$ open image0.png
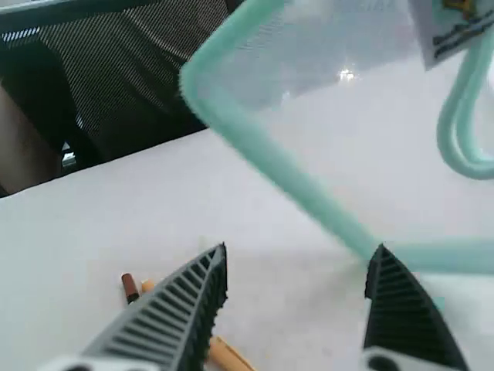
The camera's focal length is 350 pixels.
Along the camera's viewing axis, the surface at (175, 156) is 45.8 centimetres out.
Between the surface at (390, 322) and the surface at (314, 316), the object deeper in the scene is the surface at (314, 316).
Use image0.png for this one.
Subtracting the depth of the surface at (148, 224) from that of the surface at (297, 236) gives -4.9 centimetres.
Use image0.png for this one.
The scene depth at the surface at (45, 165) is 128.6 centimetres.
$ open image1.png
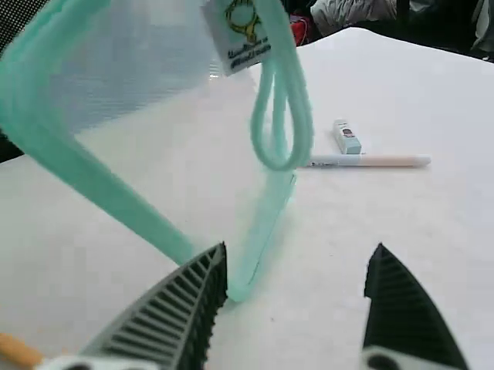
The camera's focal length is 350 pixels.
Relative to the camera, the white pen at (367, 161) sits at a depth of 37.4 centimetres.
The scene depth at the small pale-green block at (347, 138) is 39.6 centimetres.
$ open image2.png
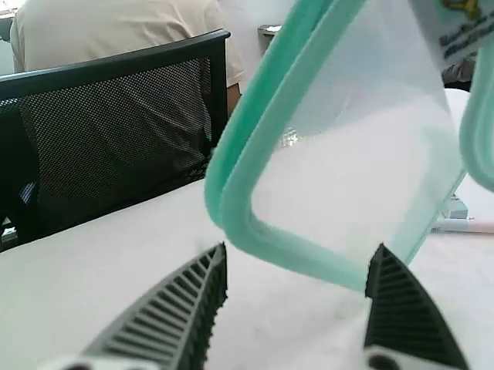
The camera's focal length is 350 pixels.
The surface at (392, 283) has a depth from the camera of 10.5 centimetres.
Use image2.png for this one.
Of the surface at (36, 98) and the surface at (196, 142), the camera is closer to the surface at (36, 98).
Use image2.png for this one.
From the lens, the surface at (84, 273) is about 37.7 centimetres away.
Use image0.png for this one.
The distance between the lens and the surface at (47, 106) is 61.9 centimetres.
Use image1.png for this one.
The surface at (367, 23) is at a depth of 189.4 centimetres.
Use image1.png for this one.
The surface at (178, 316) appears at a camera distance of 9.1 centimetres.
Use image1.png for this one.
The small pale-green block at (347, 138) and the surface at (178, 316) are 34.4 centimetres apart.
